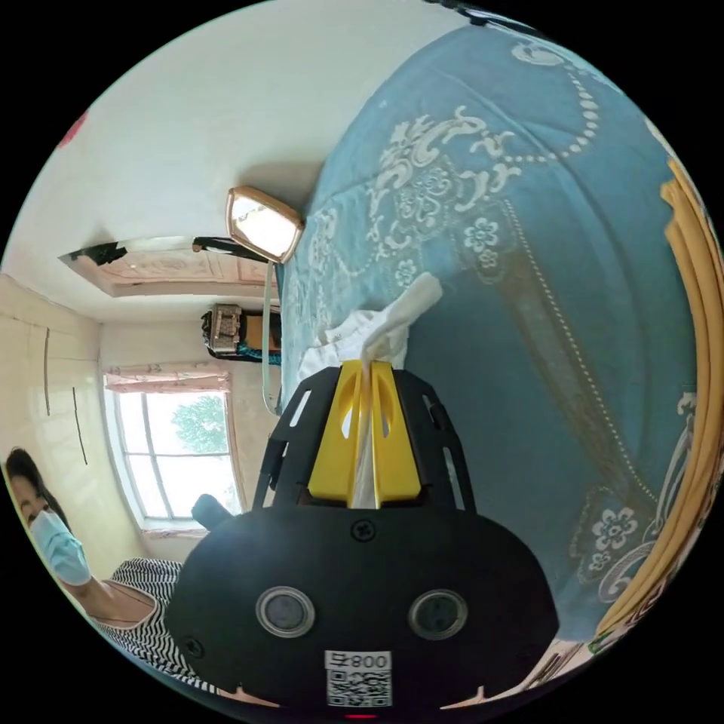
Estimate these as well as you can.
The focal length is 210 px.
Weighing pixel column 232, row 474 against pixel column 523, row 384 for camera distance, the nearer is pixel column 523, row 384.
The range from the camera to pixel column 246, row 482 is 362.6 cm.
From where the picture was taken, pixel column 530, row 269 is about 16.9 cm away.
